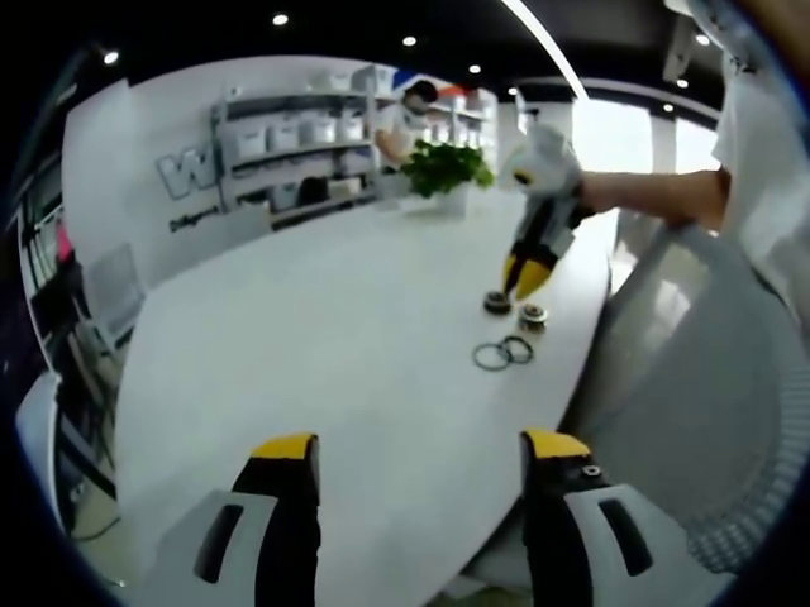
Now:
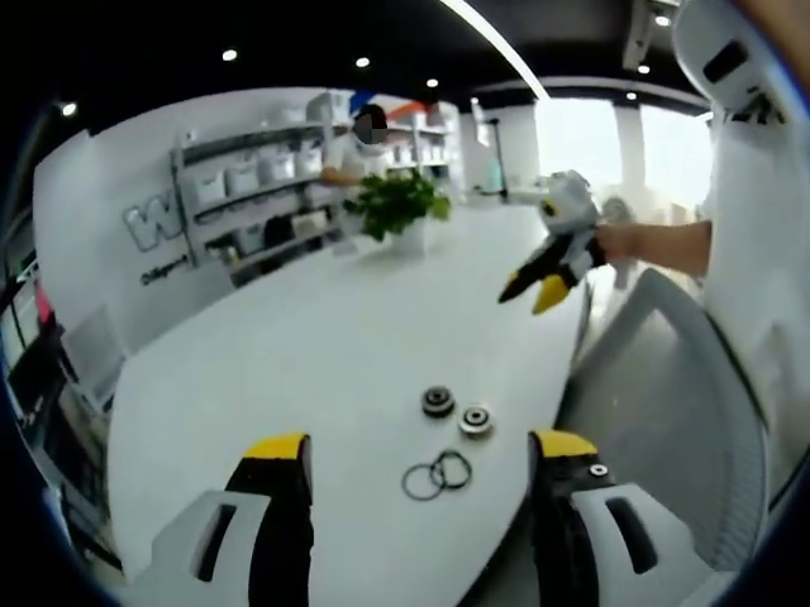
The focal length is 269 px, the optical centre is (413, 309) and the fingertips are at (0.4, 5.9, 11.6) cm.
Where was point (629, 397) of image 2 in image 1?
[658, 334]
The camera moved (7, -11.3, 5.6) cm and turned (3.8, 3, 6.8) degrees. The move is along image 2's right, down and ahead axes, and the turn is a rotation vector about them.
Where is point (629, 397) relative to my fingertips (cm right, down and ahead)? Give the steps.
In image 1: (658, 334)
Lens distortion: too large to triangulate
Depth ≈ 20.3 cm
Right of the camera ≈ 22.6 cm
Down from the camera ≈ 9.2 cm
From the fingertips = (right, down, depth) - fingertips = (22.6, 9.2, 20.3) - (0.4, 5.9, 11.6) = (22.2, 3.3, 8.7) cm
Between the fingers? no
